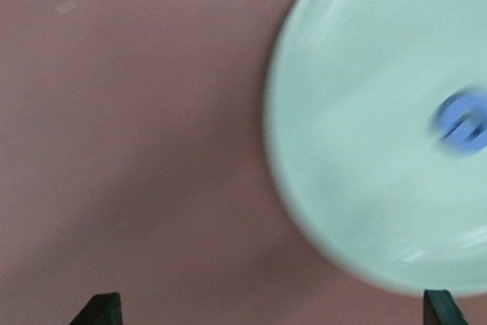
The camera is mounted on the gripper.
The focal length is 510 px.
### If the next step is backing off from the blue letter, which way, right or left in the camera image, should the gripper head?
Left

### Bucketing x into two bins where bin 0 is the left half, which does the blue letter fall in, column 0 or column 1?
Column 1

